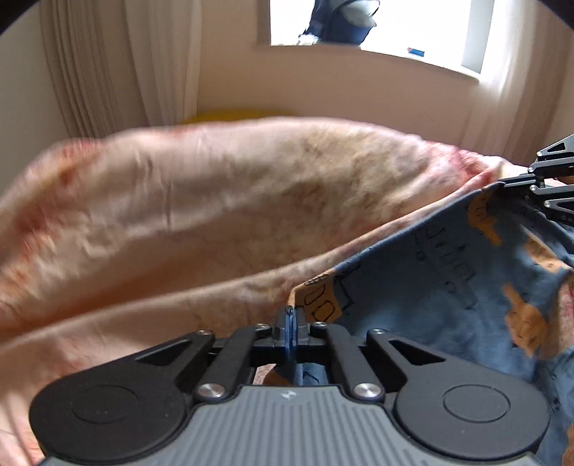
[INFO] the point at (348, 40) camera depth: 1127 mm
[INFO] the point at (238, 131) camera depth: 218 mm
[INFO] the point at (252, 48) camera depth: 1078 mm
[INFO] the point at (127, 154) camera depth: 194 mm
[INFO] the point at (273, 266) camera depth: 191 mm
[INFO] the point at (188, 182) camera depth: 193 mm
